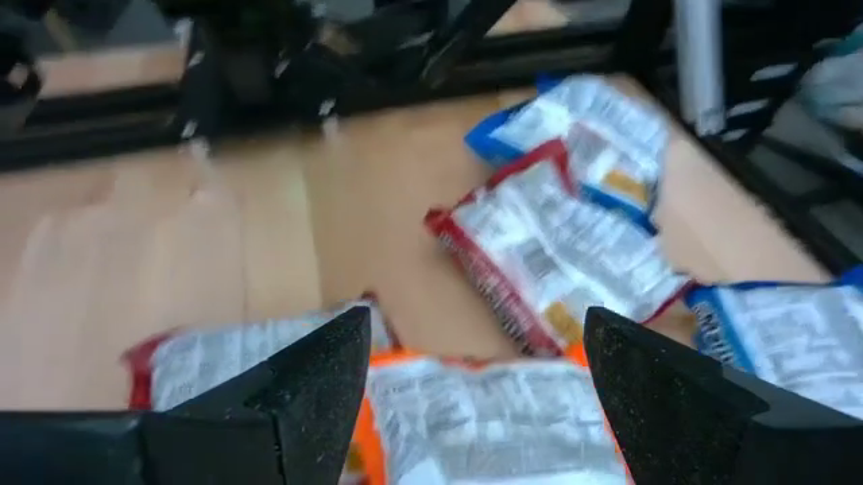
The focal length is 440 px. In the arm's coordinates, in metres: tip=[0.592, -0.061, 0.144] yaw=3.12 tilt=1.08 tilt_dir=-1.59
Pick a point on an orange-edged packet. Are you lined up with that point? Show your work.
Orange-edged packet: pixel (492, 418)
Spot straight below the gripper: (462, 429)
Gap right in the image ≈ 0.013 m
Gap up in the image ≈ 0.005 m
Image right, in the arm's axes = (cos(yaw), sin(yaw)) = (cos(3.12), sin(3.12)) = (-1.000, 0.022)
Image up, in the arm's axes = (-sin(yaw), cos(yaw)) = (-0.022, -1.000)
Move = gap right · image right + gap up · image up = 0.013 · (-1.000, 0.022) + 0.005 · (-0.022, -1.000) = (-0.013, -0.005) m
New position = tip + move = (0.592, -0.061) + (-0.013, -0.005) = (0.579, -0.066) m
Distance to move = √((-0.013)² + (-0.005)²) = 0.014 m
Lined up (within 0.02 m)? 0.014 < 0.02, so yes
